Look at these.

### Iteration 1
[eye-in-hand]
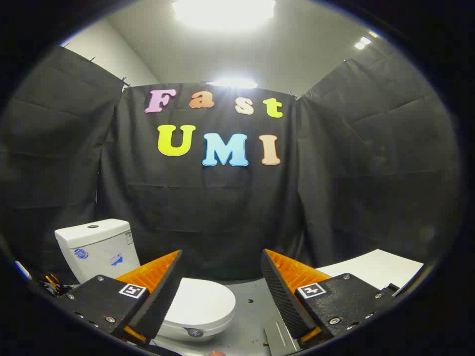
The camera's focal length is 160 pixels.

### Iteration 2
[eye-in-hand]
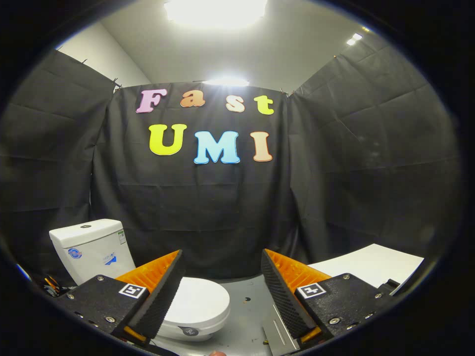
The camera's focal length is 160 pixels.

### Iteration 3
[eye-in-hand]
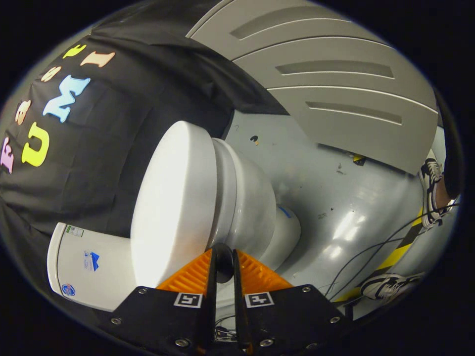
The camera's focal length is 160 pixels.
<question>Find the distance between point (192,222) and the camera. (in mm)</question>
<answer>136 millimeters</answer>
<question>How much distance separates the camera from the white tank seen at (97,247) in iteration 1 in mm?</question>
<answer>337 millimeters</answer>
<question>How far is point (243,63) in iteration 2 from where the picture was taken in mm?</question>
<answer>2217 millimeters</answer>
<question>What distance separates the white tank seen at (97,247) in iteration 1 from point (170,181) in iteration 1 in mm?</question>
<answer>823 millimeters</answer>
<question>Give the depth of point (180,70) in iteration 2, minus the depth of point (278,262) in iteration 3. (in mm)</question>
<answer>2000 millimeters</answer>
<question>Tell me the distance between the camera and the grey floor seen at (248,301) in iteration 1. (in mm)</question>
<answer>701 millimeters</answer>
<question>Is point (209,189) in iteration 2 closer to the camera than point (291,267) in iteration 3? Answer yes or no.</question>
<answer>No</answer>
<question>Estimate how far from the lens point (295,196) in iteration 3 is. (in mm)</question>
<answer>478 millimeters</answer>
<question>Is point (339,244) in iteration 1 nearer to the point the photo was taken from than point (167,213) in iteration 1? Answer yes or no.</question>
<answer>Yes</answer>
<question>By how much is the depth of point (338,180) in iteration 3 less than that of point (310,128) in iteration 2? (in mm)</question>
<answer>739 millimeters</answer>
